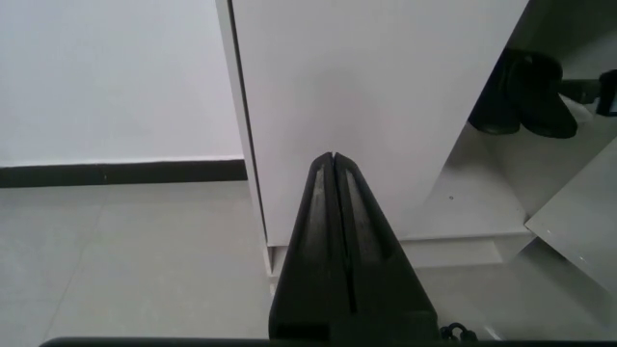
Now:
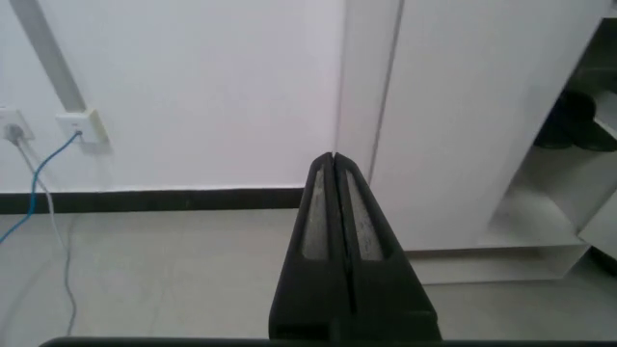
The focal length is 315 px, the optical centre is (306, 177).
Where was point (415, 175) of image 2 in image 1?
[304, 167]
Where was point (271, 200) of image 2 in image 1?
[194, 174]
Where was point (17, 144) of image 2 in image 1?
out of view
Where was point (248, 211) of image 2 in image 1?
[172, 185]
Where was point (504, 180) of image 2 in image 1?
[424, 171]
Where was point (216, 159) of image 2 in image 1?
[121, 131]
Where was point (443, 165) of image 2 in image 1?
hidden
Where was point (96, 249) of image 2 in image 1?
[2, 228]
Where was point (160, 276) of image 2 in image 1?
[67, 259]
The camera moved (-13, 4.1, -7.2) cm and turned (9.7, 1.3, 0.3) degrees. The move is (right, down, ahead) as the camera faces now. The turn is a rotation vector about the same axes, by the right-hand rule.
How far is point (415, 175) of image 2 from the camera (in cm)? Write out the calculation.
In image 1: (304, 167)
Lens distortion: small
Corrected for the turn = (304, 167) rotated by (-9.7, -1.3, -0.3) degrees = (297, 221)
Shift in x = 297 - 415 = -118 px
Pixels from centre = 297 - 306 = -9 px
Depth = (focal length · move right - pixels from centre · move ahead) / shift = (315 · (-13) - (-9) · (-7.2)) / (-118) = (-4095 - 64.8) / (-118) = -4159.8 / (-118) = 35.3 cm
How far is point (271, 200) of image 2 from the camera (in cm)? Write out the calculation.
In image 1: (194, 174)
Lens distortion: small
Corrected for the turn = (194, 174) rotated by (-9.7, -1.3, -0.3) degrees = (184, 229)
Shift in x = 184 - 271 = -87 px
Pixels from centre = 184 - 306 = -122 px
Depth = (focal length · move right - pixels from centre · move ahead) / shift = (315 · (-13) - (-122) · (-7.2)) / (-87) = (-4095 - 878.4) / (-87) = -4973.4 / (-87) = 57.2 cm
